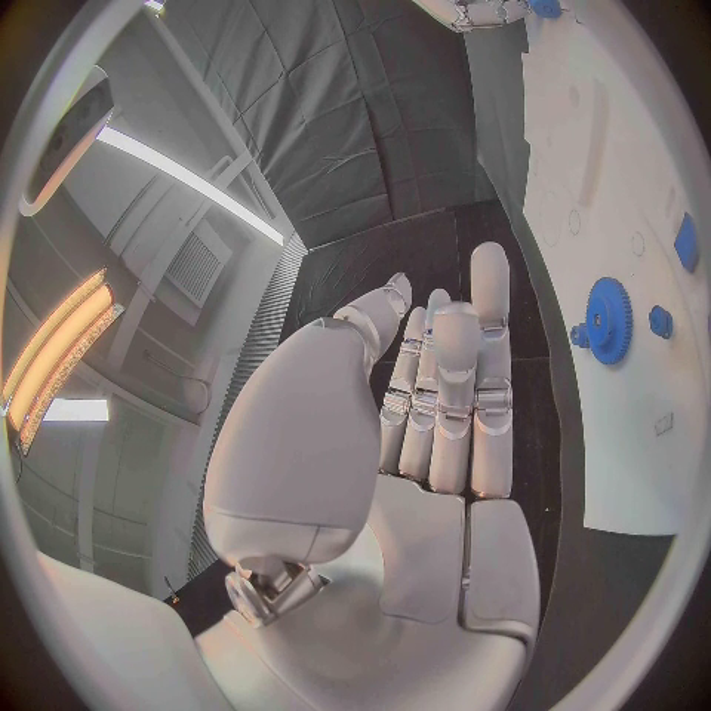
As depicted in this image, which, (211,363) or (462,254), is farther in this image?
(211,363)

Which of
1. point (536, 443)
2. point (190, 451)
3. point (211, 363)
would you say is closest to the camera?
point (536, 443)

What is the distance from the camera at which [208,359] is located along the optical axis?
4.298ft

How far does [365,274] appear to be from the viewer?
1016mm

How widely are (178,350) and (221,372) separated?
0.409 m

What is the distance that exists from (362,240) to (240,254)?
4.430ft

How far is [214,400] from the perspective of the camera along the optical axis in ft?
3.862

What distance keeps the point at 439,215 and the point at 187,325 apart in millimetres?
1888

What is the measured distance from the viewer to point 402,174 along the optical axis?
0.898 m

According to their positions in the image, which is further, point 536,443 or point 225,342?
point 225,342

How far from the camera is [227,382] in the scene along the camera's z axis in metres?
1.204

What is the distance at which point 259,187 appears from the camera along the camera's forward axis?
1.923m

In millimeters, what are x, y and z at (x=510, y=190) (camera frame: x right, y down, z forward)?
(306, -272, 290)

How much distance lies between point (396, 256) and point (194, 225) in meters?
1.488

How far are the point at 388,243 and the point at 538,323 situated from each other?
79.8 centimetres

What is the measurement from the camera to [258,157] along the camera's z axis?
2.995ft

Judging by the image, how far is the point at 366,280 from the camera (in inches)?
39.17

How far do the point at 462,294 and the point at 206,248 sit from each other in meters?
1.966

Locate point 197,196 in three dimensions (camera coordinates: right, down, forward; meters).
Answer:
(-1.228, -0.976, 1.047)

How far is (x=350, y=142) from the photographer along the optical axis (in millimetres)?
826

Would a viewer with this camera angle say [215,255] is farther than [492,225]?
Yes

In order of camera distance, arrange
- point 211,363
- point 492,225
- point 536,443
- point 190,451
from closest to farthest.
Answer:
point 536,443
point 492,225
point 190,451
point 211,363

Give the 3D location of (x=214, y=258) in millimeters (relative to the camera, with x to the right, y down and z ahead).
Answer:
(-1315, -713, 1458)
